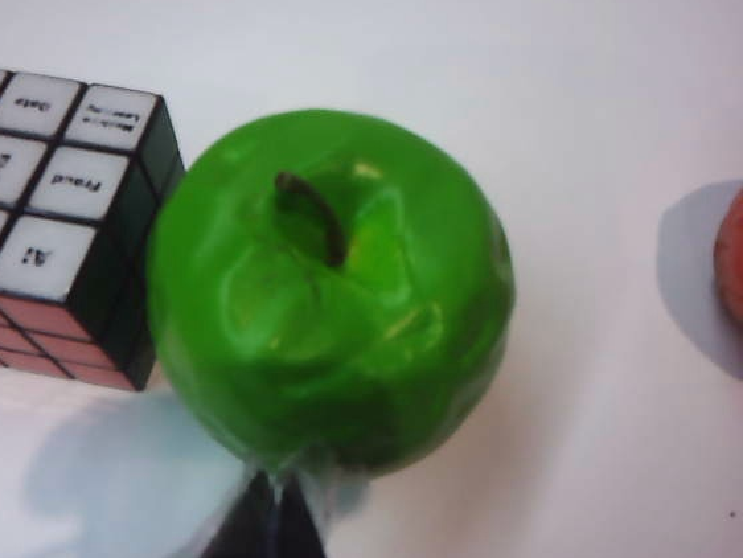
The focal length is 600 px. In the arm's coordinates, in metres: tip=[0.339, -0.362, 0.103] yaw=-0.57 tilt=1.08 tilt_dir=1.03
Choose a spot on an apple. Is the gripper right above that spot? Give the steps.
Apple: at (333, 288)
Spot straight below the gripper: (303, 552)
Error right in the image ≈ 0.009 m
Error up in the image ≈ 0.033 m
Image right, in the arm's axes = (cos(yaw), sin(yaw)) = (cos(-0.57), sin(-0.57)) = (0.842, -0.540)
Image up, in the arm's axes = (-sin(yaw), cos(yaw)) = (0.540, 0.842)
Move = error right * image right + error up * image up = 0.009 * (0.842, -0.540) + 0.033 * (0.540, 0.842) = (0.025, 0.023) m
Target = tip + move = (0.339, -0.362) + (0.025, 0.023) = (0.364, -0.339) m
Length of the move = sqrt(0.025^2 + 0.023^2) = 0.034 m
Lined up (within 0.02 m)? 0.034 >= 0.02, so no
